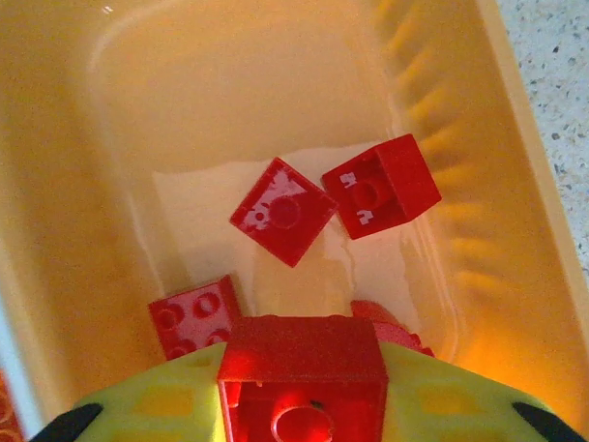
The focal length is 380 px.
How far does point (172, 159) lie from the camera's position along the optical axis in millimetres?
172

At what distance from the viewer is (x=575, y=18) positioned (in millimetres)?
172

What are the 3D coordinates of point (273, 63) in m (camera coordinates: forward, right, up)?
(0.170, -0.009, 0.071)

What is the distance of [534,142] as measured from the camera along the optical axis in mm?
109

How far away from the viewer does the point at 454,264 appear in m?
0.17

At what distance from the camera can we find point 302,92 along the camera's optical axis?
0.17 m

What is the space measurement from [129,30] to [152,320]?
12.8 cm

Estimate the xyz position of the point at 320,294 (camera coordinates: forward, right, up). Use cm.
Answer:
(17.3, 1.2, -3.4)

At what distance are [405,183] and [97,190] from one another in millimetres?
130

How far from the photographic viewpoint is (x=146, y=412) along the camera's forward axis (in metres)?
0.07

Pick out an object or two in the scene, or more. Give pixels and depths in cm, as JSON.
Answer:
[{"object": "yellow-orange tub", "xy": [181, 83], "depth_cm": 17.1}, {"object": "red brick", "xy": [302, 368], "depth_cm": 7.2}]

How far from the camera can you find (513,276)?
13.5 centimetres

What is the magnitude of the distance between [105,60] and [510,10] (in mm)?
186

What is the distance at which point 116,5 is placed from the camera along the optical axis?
0.533 ft

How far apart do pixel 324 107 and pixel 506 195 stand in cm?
8.5

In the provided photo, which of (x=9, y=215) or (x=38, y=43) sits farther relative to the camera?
(x=38, y=43)

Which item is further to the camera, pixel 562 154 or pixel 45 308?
pixel 562 154

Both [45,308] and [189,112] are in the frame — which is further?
[189,112]
